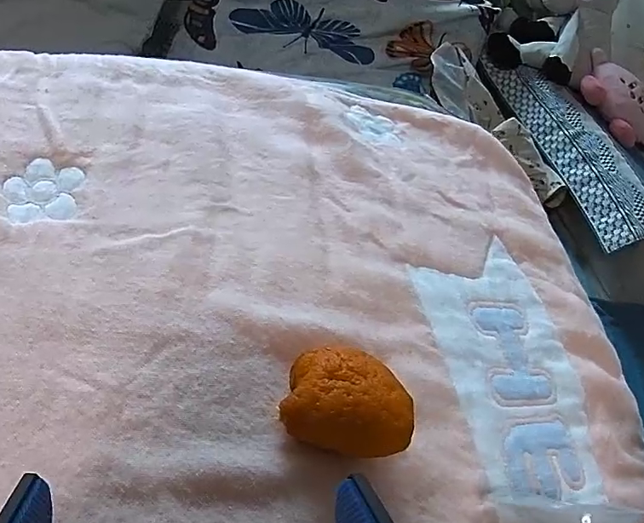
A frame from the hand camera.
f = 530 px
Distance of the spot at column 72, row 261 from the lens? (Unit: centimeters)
20.0 cm
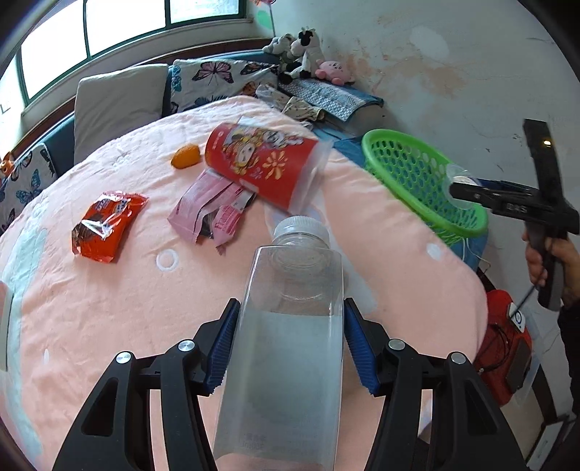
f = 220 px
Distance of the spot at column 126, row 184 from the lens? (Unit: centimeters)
26.7 cm
